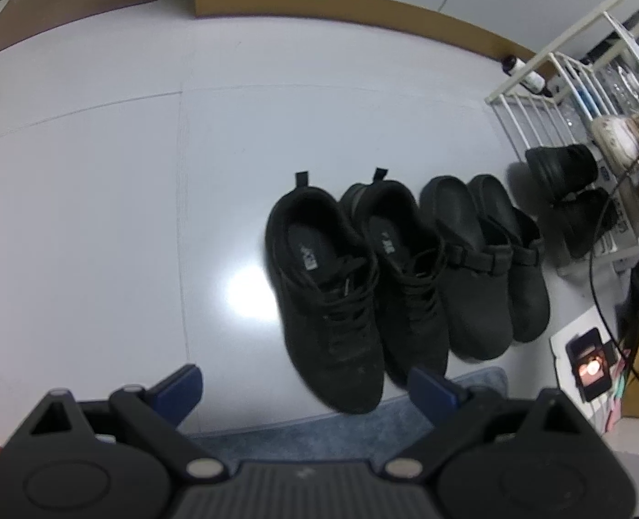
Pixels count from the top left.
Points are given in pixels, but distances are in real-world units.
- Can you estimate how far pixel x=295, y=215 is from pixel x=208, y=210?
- Approximately 13.5 centimeters.
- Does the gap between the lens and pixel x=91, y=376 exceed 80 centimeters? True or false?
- false
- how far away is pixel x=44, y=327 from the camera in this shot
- Approximately 35.1 centimeters.
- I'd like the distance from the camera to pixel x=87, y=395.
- The depth is 34.8 centimeters.
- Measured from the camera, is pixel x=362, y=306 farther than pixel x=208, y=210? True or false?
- false
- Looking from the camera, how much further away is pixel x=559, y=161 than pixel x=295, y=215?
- Estimated 10.1 centimeters.
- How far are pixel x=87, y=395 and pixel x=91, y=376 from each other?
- Estimated: 2.8 centimeters.
